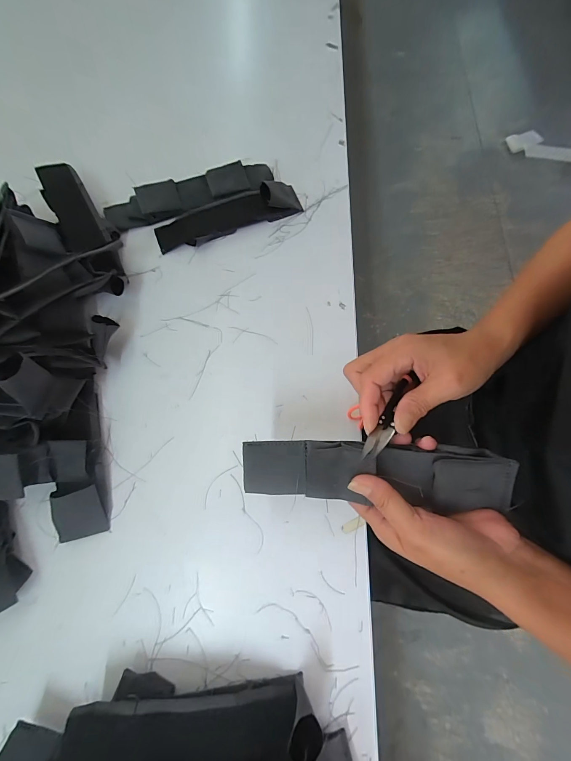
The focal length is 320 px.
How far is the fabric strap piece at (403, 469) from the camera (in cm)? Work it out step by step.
Edges: (243, 460), (514, 487)
Physical size ≈ 20.6 cm
Size in pixels = √((514 − 243)² + (487 − 460)²) = 272 px
Depth = focal length × physical size ÷ size in pixels = 320 × 20.6 ÷ 272 = 24.2 cm
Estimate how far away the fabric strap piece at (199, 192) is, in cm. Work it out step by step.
Edges: (104, 215), (273, 173)
Physical size ≈ 23.5 cm
Size in pixels = √((273 − 104)² + (215 − 173)²) = 174 px
Depth = focal length × physical size ÷ size in pixels = 320 × 23.5 ÷ 174 = 43.2 cm
